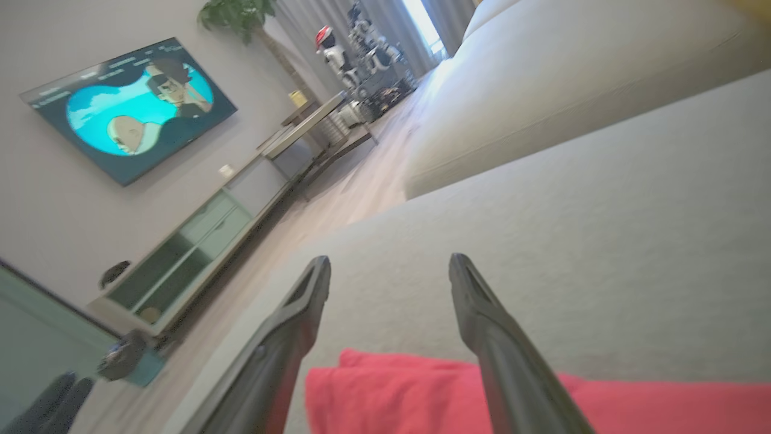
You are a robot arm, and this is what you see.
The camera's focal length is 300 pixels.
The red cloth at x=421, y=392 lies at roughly 13.6 cm from the camera.
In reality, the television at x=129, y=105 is 77.8 cm wide.
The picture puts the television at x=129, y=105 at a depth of 204.6 cm.
